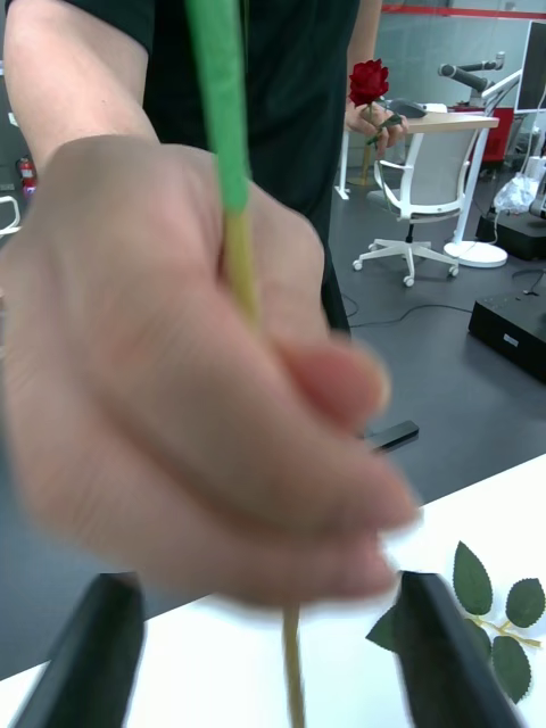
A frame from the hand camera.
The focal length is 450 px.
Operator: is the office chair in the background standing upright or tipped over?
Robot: it's standing upright on its wheels.
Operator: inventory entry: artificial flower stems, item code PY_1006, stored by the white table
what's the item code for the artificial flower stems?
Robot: it's PY_1006
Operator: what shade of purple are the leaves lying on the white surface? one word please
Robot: green
Operator: So how far is the white office chair at pixel (416, 205) from the dark floor at pixel (456, 374), in feet?
Robot: Roughly 4.2 feet.
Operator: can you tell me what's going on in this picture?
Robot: a person in dark clothes holds a thin stem with a green upper part close to the camera and a flower in the other hand, with a lab or office-like room behind them.
Operator: The white office chair at pixel (416, 205) is how far from the camera, in feet?
Robot: Roughly 9.2 feet.
